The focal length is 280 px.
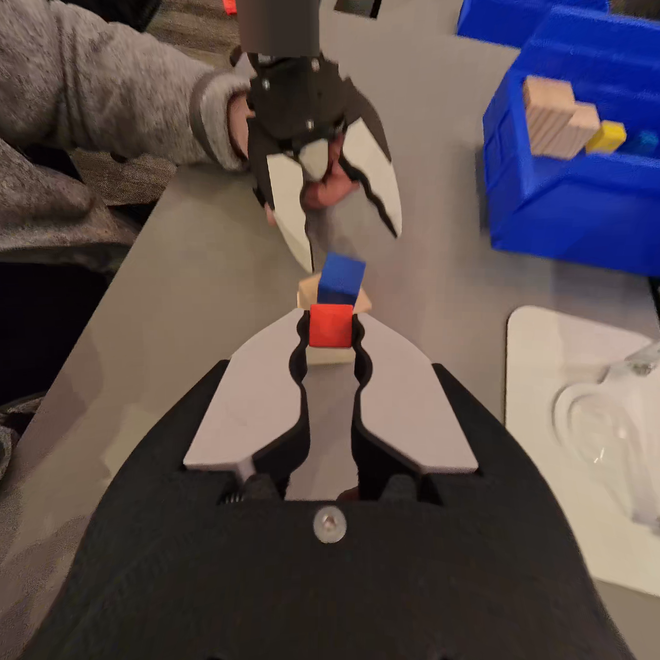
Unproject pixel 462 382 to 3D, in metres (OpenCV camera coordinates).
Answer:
(0.128, 0.051, 0.268)

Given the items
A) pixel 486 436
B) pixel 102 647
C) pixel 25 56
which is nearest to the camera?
pixel 102 647

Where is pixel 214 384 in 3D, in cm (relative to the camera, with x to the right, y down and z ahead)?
(-3.5, 1.7, 8.5)

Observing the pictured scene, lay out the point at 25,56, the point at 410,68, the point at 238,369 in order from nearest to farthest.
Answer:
the point at 238,369
the point at 25,56
the point at 410,68

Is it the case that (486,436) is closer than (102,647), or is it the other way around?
(102,647)

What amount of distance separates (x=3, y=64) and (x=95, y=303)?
221mm

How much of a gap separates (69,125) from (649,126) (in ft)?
2.289

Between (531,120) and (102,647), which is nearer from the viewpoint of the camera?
(102,647)

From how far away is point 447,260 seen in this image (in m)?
0.319

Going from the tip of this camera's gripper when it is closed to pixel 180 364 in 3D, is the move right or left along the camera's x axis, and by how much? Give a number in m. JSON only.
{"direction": "left", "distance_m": 0.138}

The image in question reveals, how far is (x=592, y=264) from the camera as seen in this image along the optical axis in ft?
1.067

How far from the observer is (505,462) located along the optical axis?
65 millimetres

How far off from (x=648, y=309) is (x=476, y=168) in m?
0.261

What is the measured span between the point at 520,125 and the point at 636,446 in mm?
330

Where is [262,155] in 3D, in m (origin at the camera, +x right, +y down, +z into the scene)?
(-0.053, -0.137, 0.218)

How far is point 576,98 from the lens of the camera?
13.20 inches

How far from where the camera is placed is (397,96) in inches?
16.44

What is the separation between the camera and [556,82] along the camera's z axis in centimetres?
31.9

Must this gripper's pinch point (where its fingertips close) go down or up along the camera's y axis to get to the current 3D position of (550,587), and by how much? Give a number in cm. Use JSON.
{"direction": "down", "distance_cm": 5.0}

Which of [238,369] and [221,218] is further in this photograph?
[221,218]

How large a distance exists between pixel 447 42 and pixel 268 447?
70.6 cm

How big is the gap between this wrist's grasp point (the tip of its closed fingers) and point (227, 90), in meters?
0.264

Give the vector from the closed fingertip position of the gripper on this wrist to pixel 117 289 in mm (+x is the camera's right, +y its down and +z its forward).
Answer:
(-213, -32, 131)

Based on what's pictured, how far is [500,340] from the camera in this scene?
287 mm

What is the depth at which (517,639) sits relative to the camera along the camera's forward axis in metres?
0.039

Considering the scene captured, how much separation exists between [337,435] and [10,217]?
352 millimetres

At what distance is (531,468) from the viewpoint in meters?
0.064
